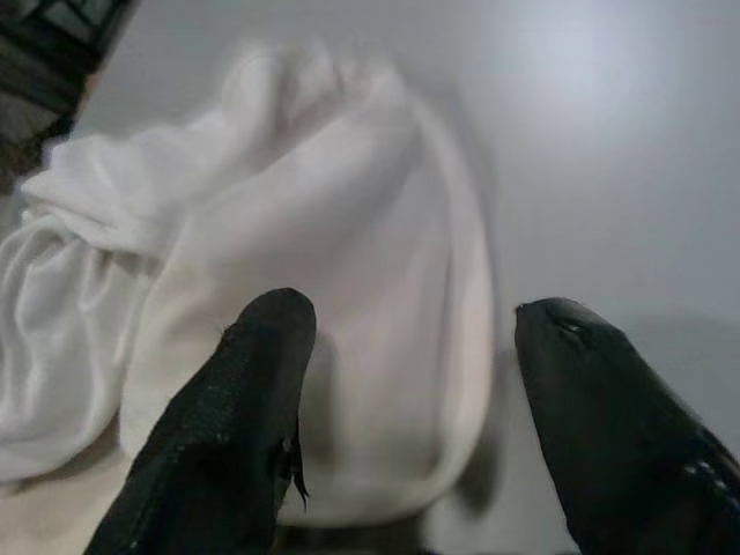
distance camera pixel (x=323, y=219)
(in centimetres) Answer: 13.2 cm or so.
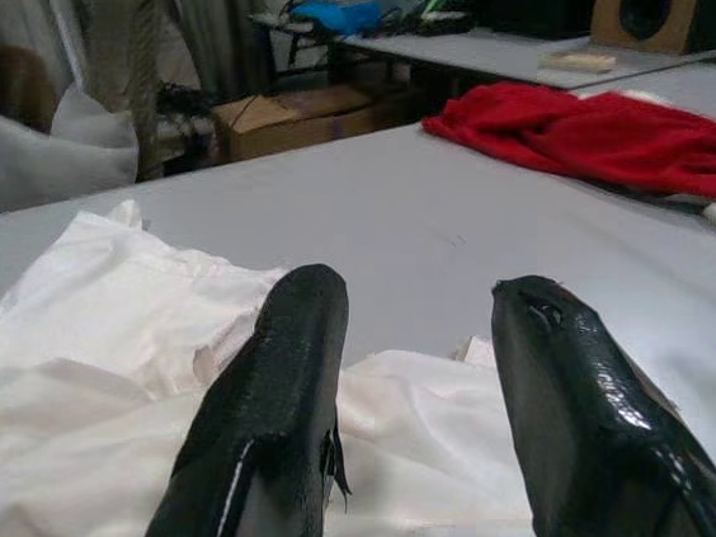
distance camera pixel (x=37, y=504)
(in centimetres) Answer: 12.9 cm or so.
